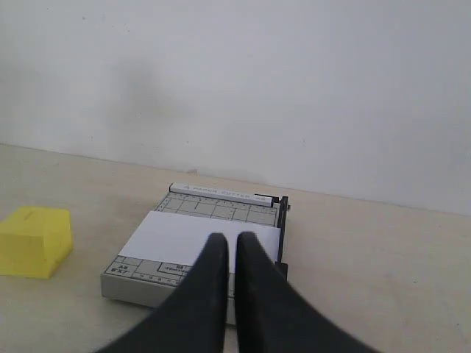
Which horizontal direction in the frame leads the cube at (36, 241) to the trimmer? Right
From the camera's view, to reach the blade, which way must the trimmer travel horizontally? Right
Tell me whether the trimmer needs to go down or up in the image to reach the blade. Up
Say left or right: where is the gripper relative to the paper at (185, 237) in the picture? Right
